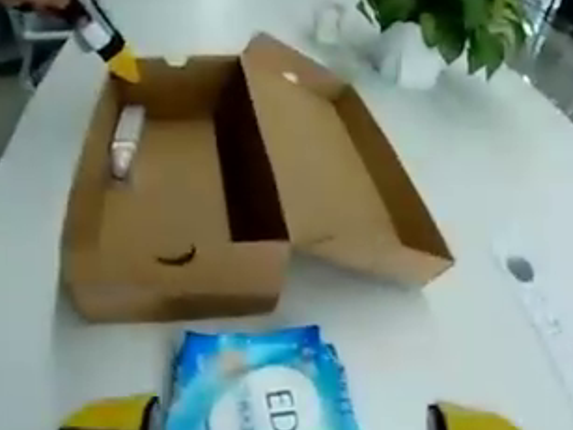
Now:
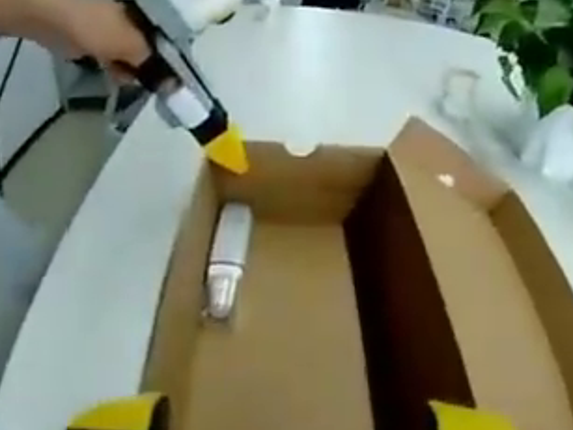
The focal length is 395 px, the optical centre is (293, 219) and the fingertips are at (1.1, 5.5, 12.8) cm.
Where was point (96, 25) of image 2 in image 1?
out of view
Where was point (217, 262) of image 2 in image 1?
[118, 140]
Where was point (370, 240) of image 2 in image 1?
[232, 127]
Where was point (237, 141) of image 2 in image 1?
[132, 58]
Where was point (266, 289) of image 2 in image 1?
[155, 164]
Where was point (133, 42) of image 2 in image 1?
out of view
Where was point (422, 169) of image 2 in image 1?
[270, 70]
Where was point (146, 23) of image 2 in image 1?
out of view
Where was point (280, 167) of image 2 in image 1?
[164, 76]
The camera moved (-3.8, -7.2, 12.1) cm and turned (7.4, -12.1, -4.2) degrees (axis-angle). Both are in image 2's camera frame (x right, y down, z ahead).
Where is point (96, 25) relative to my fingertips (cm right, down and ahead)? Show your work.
Match in image 1: out of view, so can't triangulate
Depth by eye ≈ 22.2 cm
Right of the camera ≈ -13.5 cm
Down from the camera ≈ -13.3 cm
Offset = (right, down, depth) - fingertips = (-13.5, -13.3, 22.2) - (1.1, 5.5, 12.8) = (-14.6, -18.8, 9.4) cm
Is that point where the fingertips would close? no
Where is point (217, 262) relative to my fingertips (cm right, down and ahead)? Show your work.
Match in image 1: (118, 140)
Lens distortion: too large to triangulate
Depth by eye ≈ 30.1 cm
Right of the camera ≈ -5.9 cm
Down from the camera ≈ 3.4 cm
Offset = (right, down, depth) - fingertips = (-5.9, 3.4, 30.1) - (1.1, 5.5, 12.8) = (-7.0, -2.1, 17.3) cm
Is that point where the fingertips would close? no
